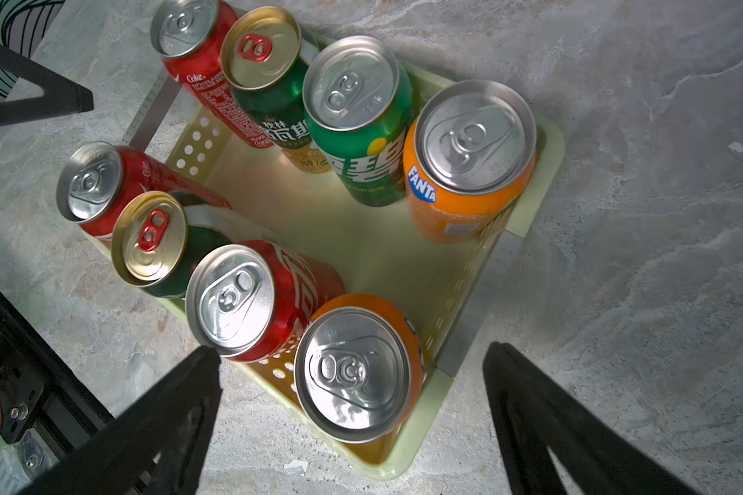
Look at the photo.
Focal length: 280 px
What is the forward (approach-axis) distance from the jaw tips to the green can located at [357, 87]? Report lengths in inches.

4.5 in

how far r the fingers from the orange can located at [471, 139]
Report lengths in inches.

4.8 in

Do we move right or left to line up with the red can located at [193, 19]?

Left

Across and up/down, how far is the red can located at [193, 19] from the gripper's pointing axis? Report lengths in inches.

4.4 in left, 5.1 in up

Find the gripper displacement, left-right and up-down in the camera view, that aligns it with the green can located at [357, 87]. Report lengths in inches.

0.1 in right, 3.5 in up

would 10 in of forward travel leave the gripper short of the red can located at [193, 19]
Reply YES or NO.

NO

